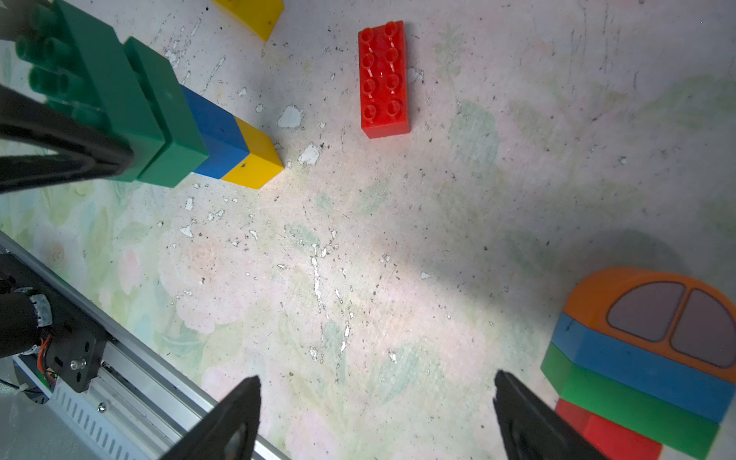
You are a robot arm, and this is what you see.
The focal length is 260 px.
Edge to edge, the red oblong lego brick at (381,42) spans 31 millimetres.
